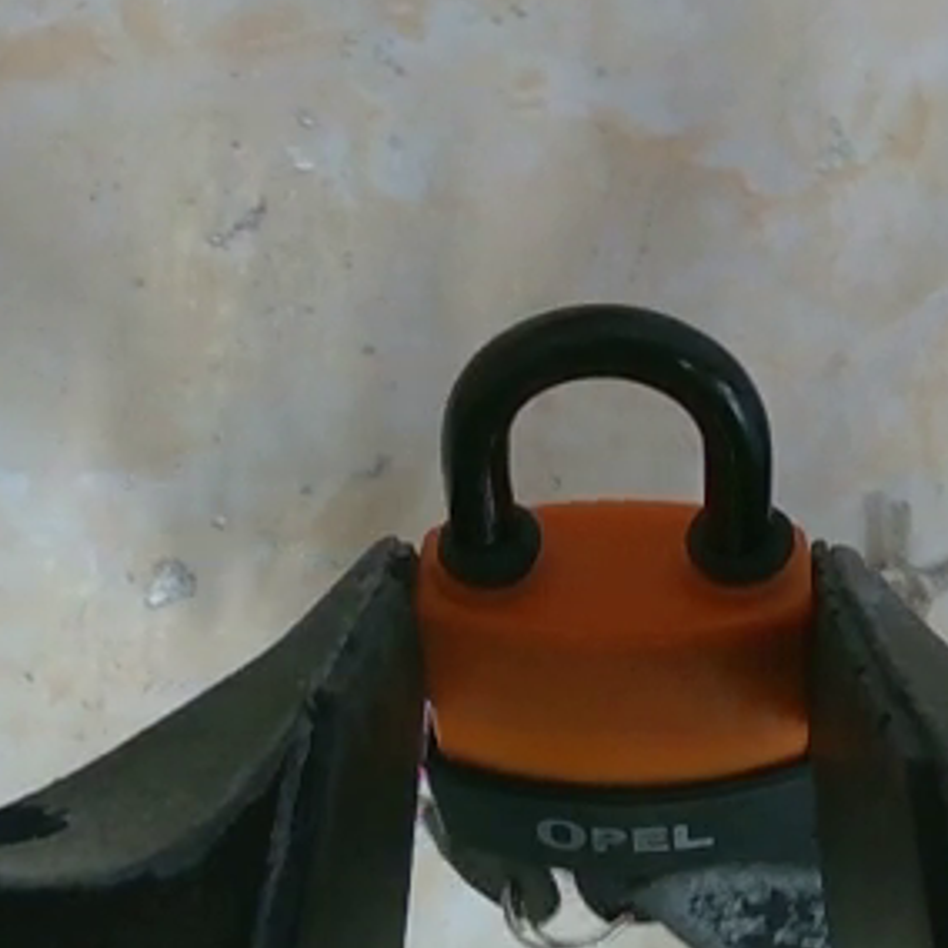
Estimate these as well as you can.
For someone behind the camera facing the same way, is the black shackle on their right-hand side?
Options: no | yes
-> yes
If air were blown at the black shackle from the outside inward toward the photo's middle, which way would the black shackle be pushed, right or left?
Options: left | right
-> left
